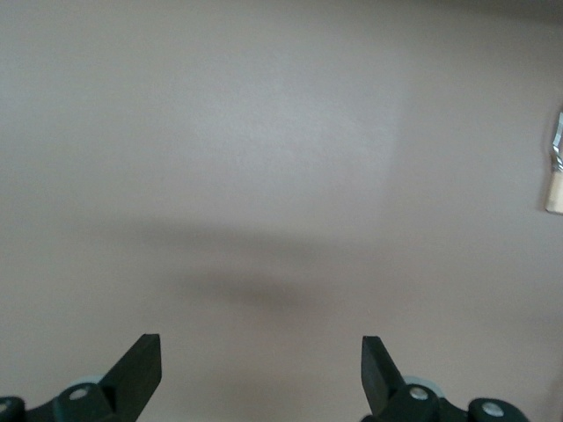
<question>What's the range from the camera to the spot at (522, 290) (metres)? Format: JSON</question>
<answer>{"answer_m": 0.527}</answer>
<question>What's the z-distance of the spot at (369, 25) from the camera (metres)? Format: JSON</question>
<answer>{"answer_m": 0.468}</answer>
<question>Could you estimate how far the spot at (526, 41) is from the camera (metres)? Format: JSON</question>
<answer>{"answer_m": 0.483}</answer>
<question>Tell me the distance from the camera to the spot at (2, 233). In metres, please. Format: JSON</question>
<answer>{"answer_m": 0.471}</answer>
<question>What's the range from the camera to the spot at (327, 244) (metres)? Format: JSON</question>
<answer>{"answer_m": 0.500}</answer>
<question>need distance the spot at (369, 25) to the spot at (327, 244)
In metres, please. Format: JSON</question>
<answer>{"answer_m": 0.313}</answer>
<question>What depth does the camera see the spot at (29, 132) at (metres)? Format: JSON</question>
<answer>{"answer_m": 0.457}</answer>
